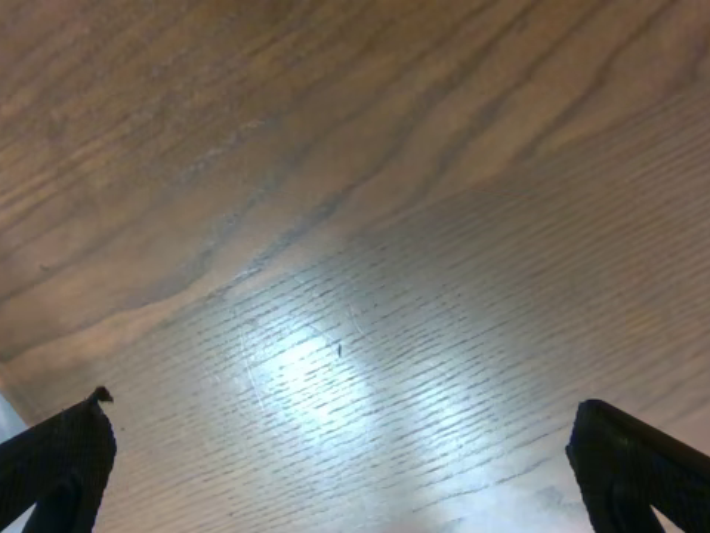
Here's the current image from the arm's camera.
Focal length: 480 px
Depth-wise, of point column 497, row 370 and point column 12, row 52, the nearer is point column 12, row 52.
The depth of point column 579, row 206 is two hundred sixteen millimetres.
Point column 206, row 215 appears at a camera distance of two hundred fourteen millimetres.
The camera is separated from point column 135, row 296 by two hundred twenty-eight millimetres.
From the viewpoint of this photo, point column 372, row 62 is one hundred ninety-three millimetres away.
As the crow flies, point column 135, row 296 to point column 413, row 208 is one hundred thirty-nine millimetres.
